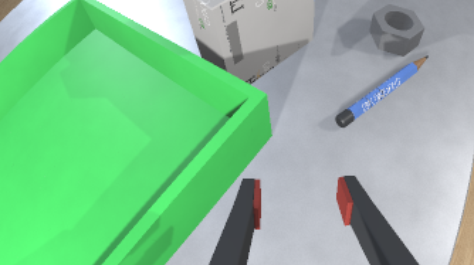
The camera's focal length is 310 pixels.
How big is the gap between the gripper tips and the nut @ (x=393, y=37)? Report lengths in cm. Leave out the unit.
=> 16.5
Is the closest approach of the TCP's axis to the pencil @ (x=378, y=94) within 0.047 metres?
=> No.
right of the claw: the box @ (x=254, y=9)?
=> No.
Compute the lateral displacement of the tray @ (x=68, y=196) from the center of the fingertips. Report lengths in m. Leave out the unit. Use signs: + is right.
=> -0.152
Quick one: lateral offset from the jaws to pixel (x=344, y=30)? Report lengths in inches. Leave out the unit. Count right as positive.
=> 2.1
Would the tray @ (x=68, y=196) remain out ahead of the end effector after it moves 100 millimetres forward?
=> No.
